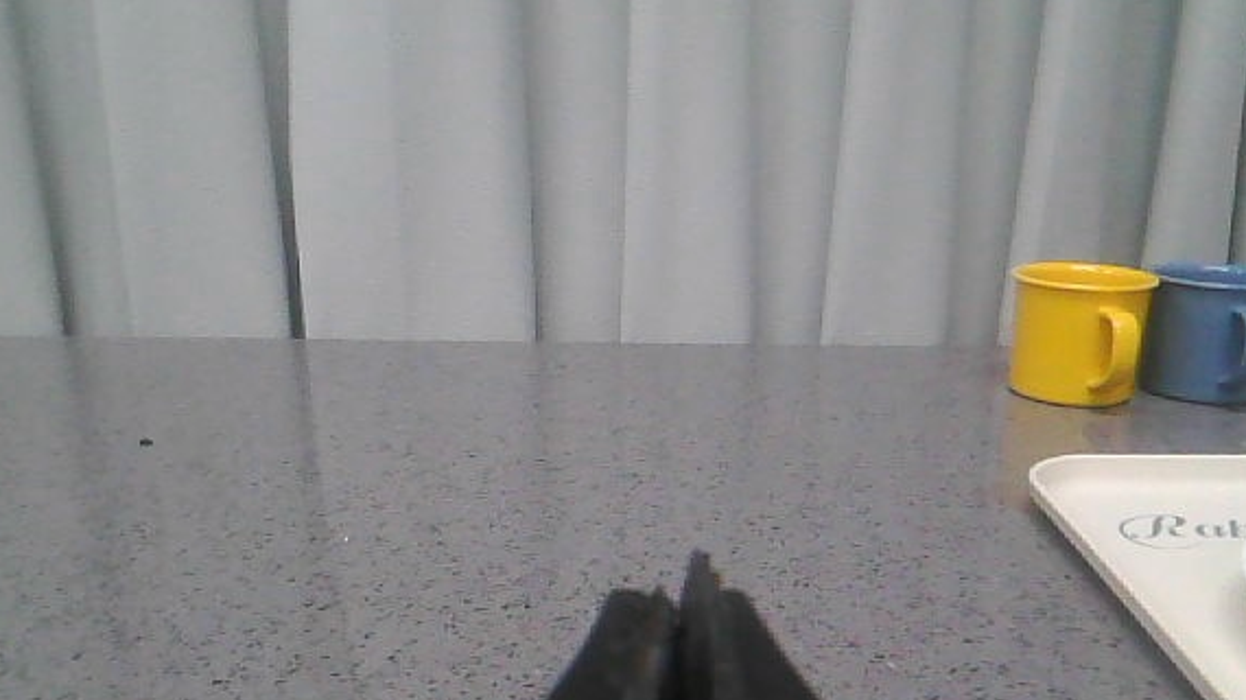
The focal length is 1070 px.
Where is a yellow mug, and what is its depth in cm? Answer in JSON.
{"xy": [1080, 311], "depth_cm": 57.2}
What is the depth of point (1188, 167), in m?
0.69
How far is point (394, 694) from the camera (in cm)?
30.9
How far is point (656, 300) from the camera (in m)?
0.71
